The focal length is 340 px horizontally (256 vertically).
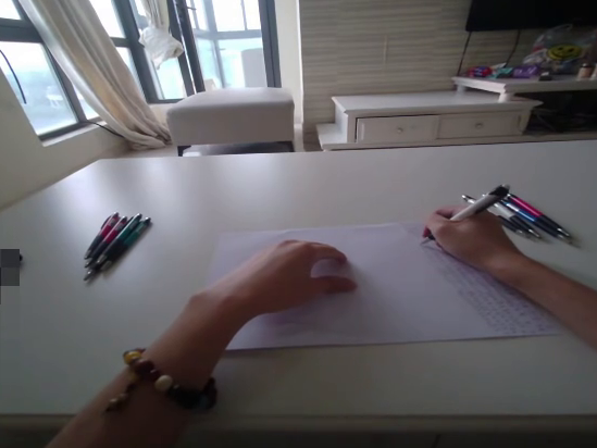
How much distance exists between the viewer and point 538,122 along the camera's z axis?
175.6cm

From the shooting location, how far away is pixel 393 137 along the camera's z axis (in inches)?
63.21

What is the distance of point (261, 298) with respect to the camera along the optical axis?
276mm

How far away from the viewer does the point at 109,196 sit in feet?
6.769

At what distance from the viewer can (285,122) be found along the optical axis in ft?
6.154

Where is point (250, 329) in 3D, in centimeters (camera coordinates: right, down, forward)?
(-4.2, 11.8, 30.8)

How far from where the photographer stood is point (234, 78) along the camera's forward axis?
498.4 cm

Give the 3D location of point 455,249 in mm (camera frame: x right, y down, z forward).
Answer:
(155, 32, 355)

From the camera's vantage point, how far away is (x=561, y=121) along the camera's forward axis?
1748 mm

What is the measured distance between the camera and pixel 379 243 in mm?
429

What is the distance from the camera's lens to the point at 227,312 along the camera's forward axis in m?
0.259
